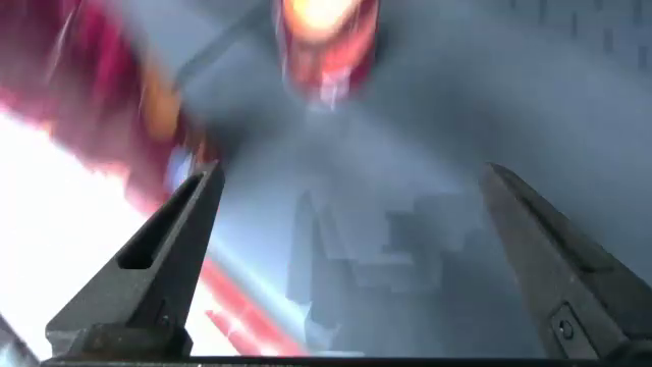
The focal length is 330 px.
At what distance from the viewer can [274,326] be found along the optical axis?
181 millimetres

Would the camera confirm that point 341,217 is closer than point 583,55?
Yes

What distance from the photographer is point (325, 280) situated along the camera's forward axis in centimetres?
18.8

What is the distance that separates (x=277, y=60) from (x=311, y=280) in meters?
0.163

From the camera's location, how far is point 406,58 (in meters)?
0.249

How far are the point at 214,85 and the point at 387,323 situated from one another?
19.7 centimetres

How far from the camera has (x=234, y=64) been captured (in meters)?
0.252

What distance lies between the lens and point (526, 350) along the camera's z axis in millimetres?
172

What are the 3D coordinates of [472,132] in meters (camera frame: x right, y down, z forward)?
(0.098, -0.036, 0.224)

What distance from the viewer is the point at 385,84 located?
0.788 ft

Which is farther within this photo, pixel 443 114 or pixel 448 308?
pixel 443 114

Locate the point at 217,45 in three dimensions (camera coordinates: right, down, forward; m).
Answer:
(-0.083, -0.109, 0.261)

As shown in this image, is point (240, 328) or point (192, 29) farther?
point (192, 29)

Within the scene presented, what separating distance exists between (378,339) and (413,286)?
34 mm

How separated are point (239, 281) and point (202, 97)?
5.29 inches

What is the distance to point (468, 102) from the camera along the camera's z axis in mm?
233

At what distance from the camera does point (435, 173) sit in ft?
0.695

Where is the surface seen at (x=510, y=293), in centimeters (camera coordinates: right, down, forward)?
(10.2, 5.9, 18.3)

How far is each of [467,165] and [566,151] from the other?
67mm

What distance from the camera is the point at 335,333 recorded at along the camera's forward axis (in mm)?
177

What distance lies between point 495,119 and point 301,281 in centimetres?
16.7
